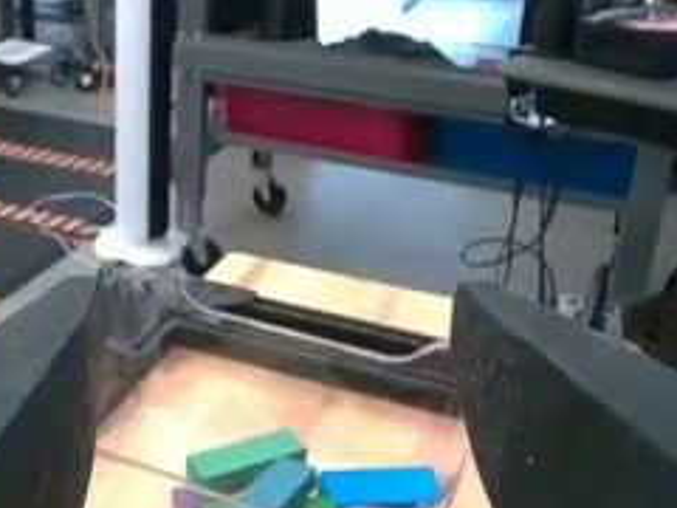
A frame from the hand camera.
From the viewpoint of this photo, the spot at pixel (596, 167) is 2.200 metres away.
Along the camera's viewing axis, the spot at pixel (176, 427) is 0.625 metres out.
Looking through the camera, the spot at pixel (40, 342) is about 0.086 metres away.
As the crow flies, the spot at pixel (607, 176) to the spot at pixel (176, 427) is 1.751 metres.
